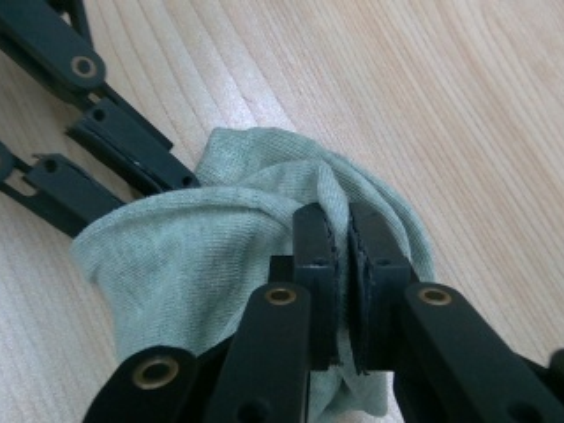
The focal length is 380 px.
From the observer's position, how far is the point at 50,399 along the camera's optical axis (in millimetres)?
115

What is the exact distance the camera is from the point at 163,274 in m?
0.09

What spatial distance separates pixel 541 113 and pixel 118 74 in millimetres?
165

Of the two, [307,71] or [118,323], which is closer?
[118,323]

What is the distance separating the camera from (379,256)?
76 millimetres

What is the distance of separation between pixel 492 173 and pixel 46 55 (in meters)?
0.14

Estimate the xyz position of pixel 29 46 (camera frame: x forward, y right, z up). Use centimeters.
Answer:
(8.8, -5.7, 3.7)

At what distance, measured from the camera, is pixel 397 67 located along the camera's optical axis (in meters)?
0.15

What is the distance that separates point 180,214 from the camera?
0.288 ft

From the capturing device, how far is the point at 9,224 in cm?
13.0

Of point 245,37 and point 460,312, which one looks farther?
point 245,37

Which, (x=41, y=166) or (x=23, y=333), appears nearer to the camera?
(x=41, y=166)

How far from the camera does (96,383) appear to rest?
116 millimetres

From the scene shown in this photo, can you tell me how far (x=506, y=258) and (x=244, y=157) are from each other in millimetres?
96

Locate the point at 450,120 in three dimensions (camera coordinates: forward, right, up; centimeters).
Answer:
(14.4, 6.5, 3.5)

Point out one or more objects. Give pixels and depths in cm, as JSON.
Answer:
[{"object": "cloth", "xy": [192, 247], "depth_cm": 8.8}]

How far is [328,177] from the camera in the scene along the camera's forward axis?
9.7cm

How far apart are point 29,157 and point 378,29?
0.14 metres
